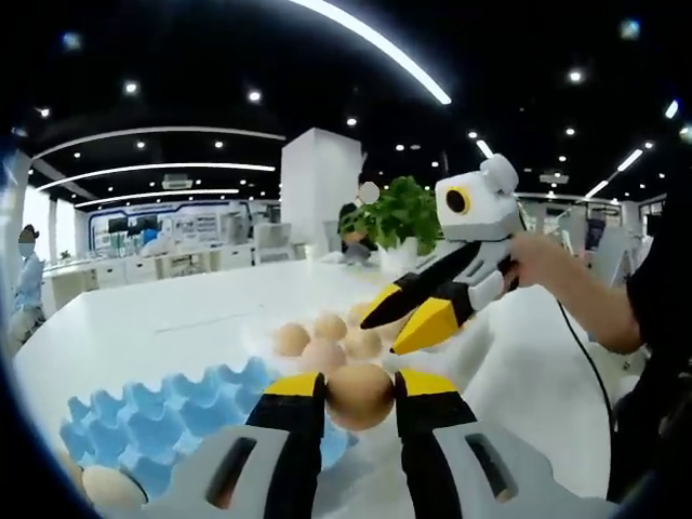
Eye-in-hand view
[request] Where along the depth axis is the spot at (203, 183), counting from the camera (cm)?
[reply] Around 471.5 cm.
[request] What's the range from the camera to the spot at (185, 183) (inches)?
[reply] Around 175.1 in.
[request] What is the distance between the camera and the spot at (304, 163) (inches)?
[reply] Around 135.2 in.
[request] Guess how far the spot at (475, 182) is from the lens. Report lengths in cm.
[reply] Around 17.9 cm.
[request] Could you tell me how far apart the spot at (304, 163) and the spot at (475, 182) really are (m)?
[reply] Around 3.733 m.
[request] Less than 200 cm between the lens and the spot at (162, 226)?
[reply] No.
